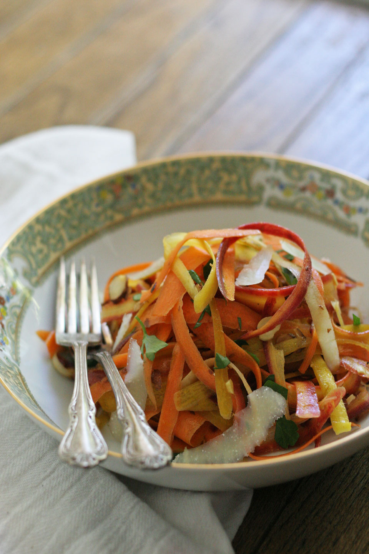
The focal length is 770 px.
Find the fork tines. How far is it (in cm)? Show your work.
Location: (83, 303)
Edge pixels: (73, 260), (79, 333)
Apparent size = sqrt((79 - 73)**2 + (333 - 260)**2) = 73 px
Real size ~ 5.4 cm
Distance = focal length * real size / apparent size = 770 * 5.4 / 73 = 57.0 cm
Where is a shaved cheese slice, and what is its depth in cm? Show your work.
Location: (239, 431)
Edge pixels: (172, 462), (284, 397)
Apparent size = sqrt((284 - 172)**2 + (462 - 397)**2) = 129 px
Real size ~ 7.7 cm
Distance = focal length * real size / apparent size = 770 * 7.7 / 129 = 46.0 cm
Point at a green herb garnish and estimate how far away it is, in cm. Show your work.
Location: (150, 343)
Edge pixels: (136, 316), (154, 357)
Apparent size = sqrt((154 - 136)**2 + (357 - 316)**2) = 45 px
Real size ~ 2.9 cm
Distance = focal length * real size / apparent size = 770 * 2.9 / 45 = 49.6 cm
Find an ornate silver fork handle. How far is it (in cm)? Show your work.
Location: (82, 419)
Edge pixels: (79, 341), (84, 467)
Apparent size = sqrt((84 - 79)**2 + (467 - 341)**2) = 126 px
Real size ~ 6.9 cm
Distance = focal length * real size / apparent size = 770 * 6.9 / 126 = 42.2 cm
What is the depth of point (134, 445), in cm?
40.3
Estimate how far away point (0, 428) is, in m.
0.504
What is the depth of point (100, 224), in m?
0.649
